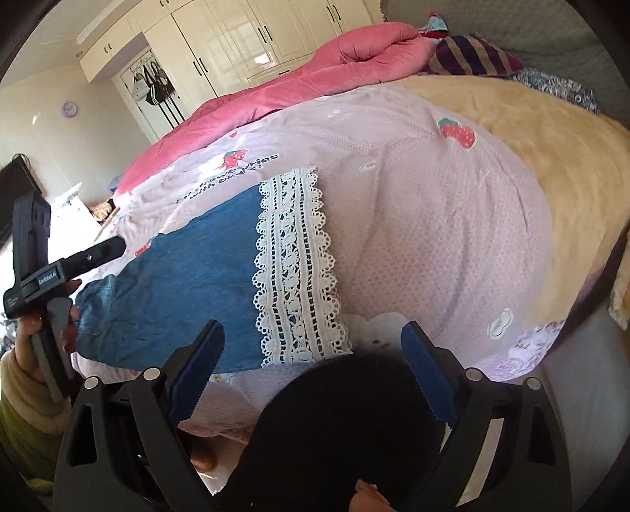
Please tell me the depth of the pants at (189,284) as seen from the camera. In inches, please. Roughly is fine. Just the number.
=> 9
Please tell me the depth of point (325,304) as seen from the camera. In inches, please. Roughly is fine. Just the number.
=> 7
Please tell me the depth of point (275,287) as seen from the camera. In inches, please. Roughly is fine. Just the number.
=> 8
